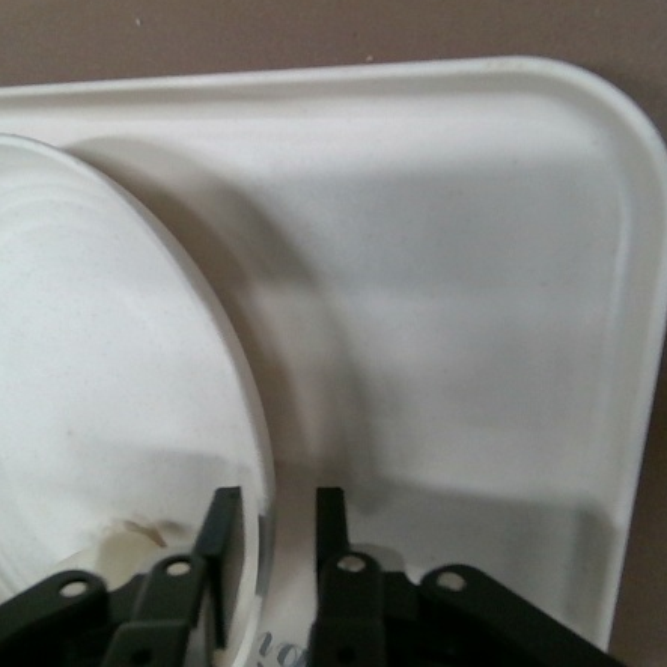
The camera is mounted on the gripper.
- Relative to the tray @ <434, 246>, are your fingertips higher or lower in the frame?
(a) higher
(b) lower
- b
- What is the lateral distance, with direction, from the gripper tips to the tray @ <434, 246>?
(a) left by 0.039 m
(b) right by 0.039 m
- b
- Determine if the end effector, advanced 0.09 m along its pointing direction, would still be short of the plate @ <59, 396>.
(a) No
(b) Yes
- a
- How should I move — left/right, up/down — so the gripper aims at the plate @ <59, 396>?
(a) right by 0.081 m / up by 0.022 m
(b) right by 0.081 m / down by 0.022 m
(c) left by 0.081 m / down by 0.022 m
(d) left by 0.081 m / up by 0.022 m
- d
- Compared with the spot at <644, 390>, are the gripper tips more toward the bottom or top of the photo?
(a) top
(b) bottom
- b
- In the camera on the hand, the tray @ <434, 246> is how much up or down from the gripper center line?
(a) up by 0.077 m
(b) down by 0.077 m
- a
